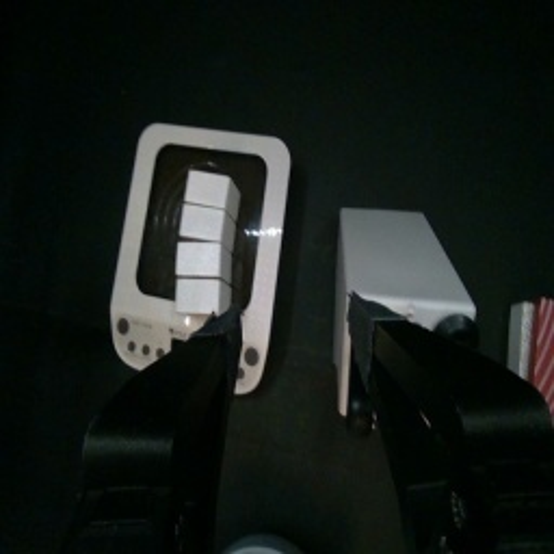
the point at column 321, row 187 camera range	0.296 meters.
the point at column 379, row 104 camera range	0.298 meters.
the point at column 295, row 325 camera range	0.285 meters.
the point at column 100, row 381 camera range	0.302 meters.
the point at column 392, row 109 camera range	0.296 meters.
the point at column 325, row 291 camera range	0.286 meters.
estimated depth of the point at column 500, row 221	0.271 meters.
